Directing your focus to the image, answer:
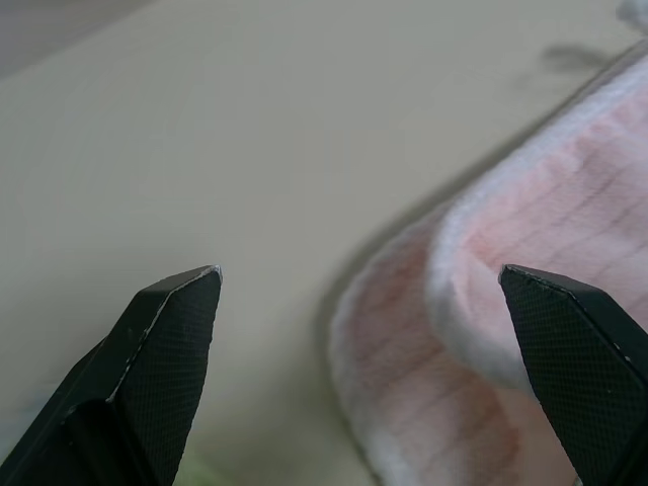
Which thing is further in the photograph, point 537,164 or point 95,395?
point 537,164

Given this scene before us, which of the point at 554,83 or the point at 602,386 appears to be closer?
the point at 602,386

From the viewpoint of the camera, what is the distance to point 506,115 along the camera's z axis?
0.191 m

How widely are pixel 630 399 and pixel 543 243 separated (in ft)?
0.345

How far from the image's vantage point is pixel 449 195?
0.557 feet

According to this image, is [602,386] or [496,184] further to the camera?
[496,184]

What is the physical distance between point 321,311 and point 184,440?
0.257 feet

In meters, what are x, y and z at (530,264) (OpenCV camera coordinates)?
(0.078, 0.008, 0.150)

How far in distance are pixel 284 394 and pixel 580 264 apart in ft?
0.391

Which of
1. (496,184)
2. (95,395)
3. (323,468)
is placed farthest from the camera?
(496,184)

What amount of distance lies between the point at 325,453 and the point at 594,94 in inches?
7.75

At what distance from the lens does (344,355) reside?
140 millimetres

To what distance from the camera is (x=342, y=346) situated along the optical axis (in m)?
0.141

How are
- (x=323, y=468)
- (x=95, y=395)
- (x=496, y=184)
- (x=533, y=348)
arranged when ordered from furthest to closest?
(x=496, y=184)
(x=323, y=468)
(x=533, y=348)
(x=95, y=395)

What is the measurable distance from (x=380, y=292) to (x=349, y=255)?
2.0cm

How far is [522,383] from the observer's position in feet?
0.384

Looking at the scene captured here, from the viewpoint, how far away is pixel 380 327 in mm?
143

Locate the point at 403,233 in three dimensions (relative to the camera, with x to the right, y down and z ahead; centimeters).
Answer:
(3.2, -0.4, 16.2)

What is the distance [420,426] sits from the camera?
0.127m

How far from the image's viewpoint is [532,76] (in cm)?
20.4

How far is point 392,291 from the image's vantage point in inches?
5.88

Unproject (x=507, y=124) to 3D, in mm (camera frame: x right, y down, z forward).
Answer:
(87, -57, 188)
